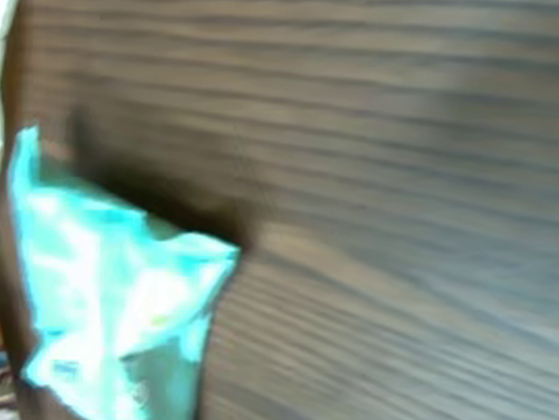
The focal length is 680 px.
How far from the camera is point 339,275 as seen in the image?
20.3 cm

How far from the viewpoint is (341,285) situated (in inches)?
8.06

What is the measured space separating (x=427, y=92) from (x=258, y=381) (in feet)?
0.411

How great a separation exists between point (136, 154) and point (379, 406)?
0.114 meters

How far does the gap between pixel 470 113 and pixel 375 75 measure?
0.027 meters

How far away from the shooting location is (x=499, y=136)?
0.160 m

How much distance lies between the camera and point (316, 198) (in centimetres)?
19.7

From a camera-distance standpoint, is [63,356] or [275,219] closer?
[275,219]

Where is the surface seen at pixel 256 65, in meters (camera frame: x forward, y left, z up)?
(0.190, 0.006, 0.040)

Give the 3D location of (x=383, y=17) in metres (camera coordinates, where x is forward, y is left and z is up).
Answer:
(0.165, -0.026, 0.048)

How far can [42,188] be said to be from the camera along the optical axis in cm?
21.3

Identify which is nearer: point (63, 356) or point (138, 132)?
point (138, 132)

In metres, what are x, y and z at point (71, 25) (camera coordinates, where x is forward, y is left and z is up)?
(0.222, 0.064, 0.058)

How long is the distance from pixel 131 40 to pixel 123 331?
0.088 m

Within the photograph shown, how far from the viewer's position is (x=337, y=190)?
19.2cm

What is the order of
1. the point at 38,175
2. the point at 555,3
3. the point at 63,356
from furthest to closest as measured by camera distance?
the point at 63,356, the point at 38,175, the point at 555,3

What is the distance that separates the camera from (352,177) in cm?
18.8

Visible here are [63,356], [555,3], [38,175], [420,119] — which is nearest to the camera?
[555,3]

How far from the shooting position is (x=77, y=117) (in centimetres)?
23.7

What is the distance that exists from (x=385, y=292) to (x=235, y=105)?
0.070 m

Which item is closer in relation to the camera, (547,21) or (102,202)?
(547,21)

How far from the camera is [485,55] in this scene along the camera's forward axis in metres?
0.155
